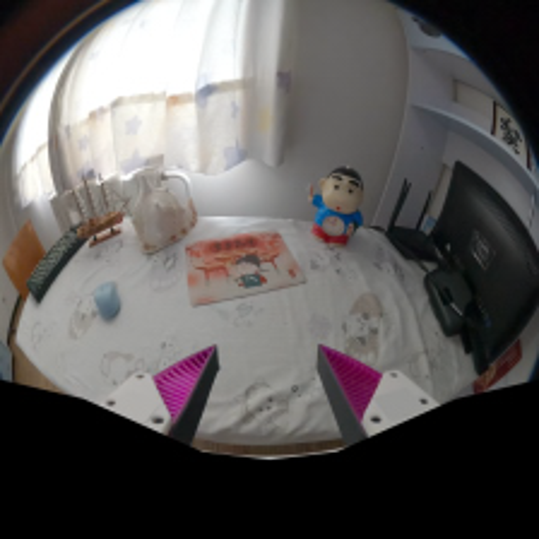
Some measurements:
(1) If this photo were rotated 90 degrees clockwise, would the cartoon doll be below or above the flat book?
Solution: Below.
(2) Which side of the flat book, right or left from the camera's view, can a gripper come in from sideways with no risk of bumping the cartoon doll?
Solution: Left.
